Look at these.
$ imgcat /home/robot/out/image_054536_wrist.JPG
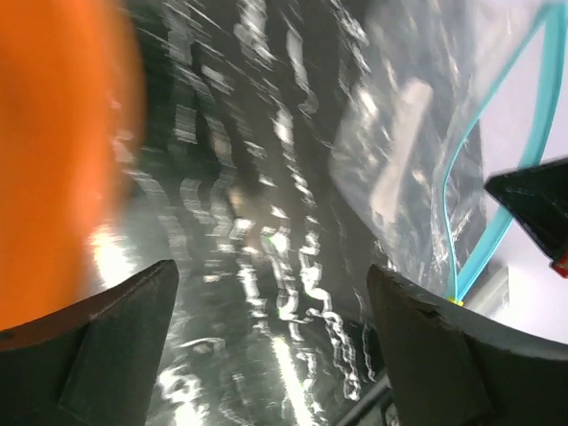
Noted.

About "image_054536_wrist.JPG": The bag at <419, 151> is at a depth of 500 millimetres.
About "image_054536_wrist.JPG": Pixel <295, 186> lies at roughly 375 millimetres from the camera.
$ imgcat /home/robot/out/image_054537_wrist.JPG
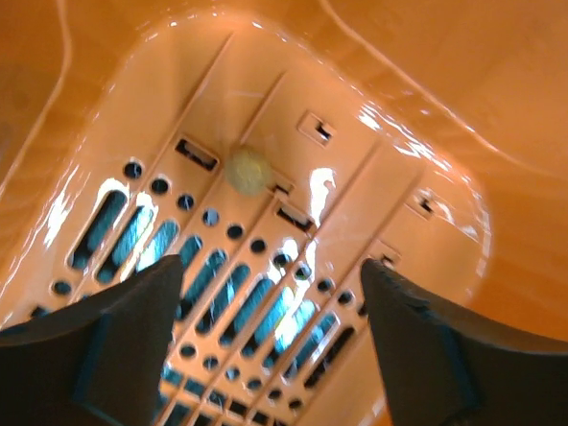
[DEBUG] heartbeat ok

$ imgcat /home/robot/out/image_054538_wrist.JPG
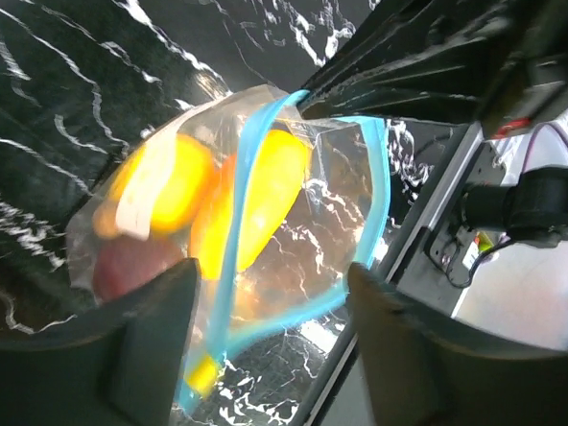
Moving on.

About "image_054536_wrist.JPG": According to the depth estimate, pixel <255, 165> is 342 millimetres from the camera.
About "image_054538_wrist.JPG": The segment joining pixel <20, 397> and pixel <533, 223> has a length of 477 millimetres.
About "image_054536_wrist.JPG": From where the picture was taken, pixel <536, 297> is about 727 millimetres away.
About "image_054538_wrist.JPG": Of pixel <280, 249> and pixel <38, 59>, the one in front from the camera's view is pixel <38, 59>.
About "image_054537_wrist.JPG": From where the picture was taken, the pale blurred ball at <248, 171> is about 196 millimetres away.
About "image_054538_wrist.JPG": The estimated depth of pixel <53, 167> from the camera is 270 millimetres.
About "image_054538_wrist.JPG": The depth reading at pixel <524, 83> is 128 millimetres.
